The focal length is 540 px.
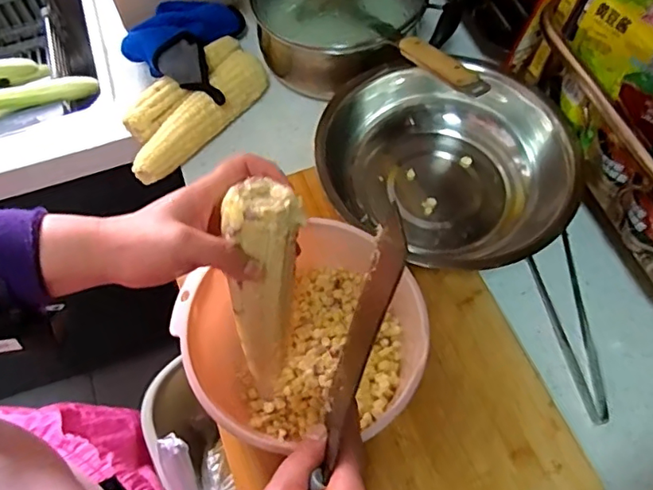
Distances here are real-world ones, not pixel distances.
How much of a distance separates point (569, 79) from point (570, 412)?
33.4 centimetres

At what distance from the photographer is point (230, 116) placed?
65.3 cm

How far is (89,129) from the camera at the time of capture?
69.7cm

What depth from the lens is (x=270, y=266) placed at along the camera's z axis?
0.376 metres

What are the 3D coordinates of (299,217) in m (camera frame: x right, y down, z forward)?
(-0.019, -0.019, 0.369)

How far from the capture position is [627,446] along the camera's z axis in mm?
503

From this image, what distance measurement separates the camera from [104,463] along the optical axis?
1.453ft

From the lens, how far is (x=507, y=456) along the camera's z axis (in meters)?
0.487

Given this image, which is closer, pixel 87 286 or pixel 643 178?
pixel 87 286

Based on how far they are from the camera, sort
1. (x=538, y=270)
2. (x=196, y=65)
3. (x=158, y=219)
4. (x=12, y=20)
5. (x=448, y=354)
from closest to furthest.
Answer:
(x=158, y=219)
(x=448, y=354)
(x=538, y=270)
(x=196, y=65)
(x=12, y=20)

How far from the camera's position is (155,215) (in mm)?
359

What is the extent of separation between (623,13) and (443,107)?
0.188m

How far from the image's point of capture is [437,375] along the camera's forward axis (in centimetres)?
51.5

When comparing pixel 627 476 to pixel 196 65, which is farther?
pixel 196 65

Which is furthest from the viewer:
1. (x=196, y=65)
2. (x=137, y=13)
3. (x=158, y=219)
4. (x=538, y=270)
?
(x=137, y=13)

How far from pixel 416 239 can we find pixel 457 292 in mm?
72

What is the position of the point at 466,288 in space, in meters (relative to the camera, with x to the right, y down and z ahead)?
(0.141, 0.044, 0.550)

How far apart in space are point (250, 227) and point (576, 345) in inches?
14.96

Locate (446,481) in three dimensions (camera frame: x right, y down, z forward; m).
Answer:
(0.105, 0.207, 0.474)

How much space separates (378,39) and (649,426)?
0.472 metres

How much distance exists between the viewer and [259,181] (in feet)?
1.230

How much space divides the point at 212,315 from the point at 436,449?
237mm

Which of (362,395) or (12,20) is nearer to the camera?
(362,395)
